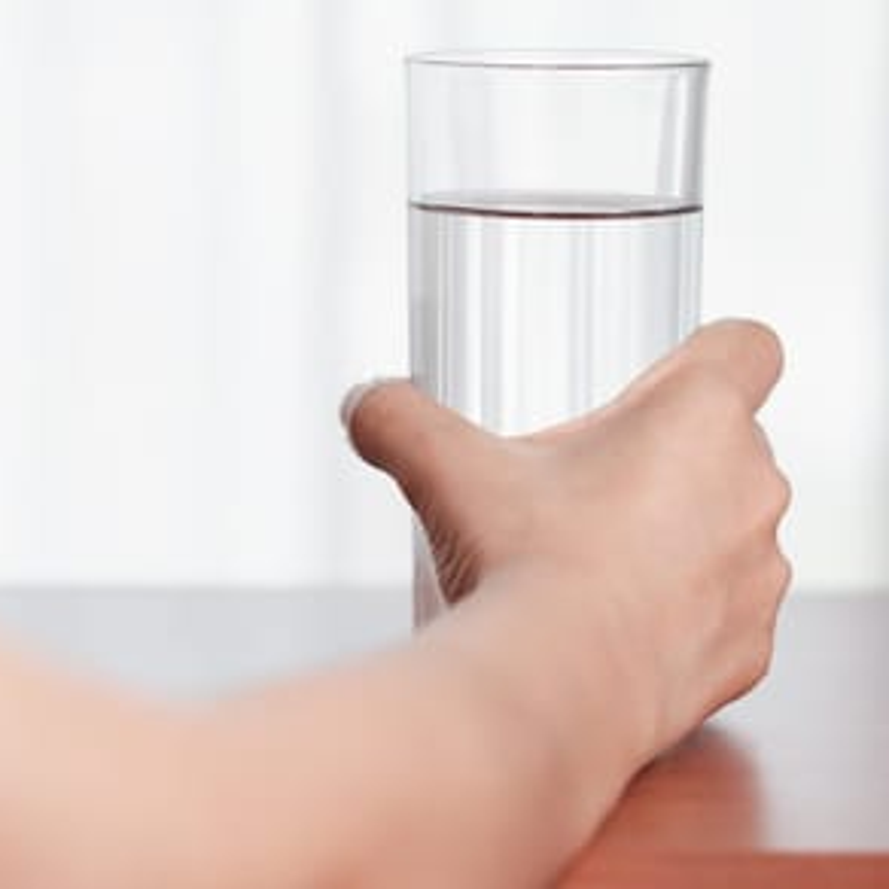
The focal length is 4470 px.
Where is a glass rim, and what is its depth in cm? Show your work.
Position in the image: (558, 59)
Edge pixels: (406, 59), (710, 62)
Size in pixels = √((710 − 406)² + (62 − 59)²) = 304 px
Physical size ≈ 6.8 cm
Distance from the camera = focal length × physical size ÷ size in pixels = 4470 × 6.8 ÷ 304 = 100.0 cm
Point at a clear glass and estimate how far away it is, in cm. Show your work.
Position in the image: (549, 229)
Edge pixels: (427, 619), (592, 53)
Size in pixels = √((592 − 427)² + (619 − 53)²) = 590 px
Physical size ≈ 13.2 cm
Distance from the camera = focal length × physical size ÷ size in pixels = 4470 × 13.2 ÷ 590 = 100.0 cm
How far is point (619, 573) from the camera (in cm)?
91.2
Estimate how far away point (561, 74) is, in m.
0.99
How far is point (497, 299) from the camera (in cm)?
100.2
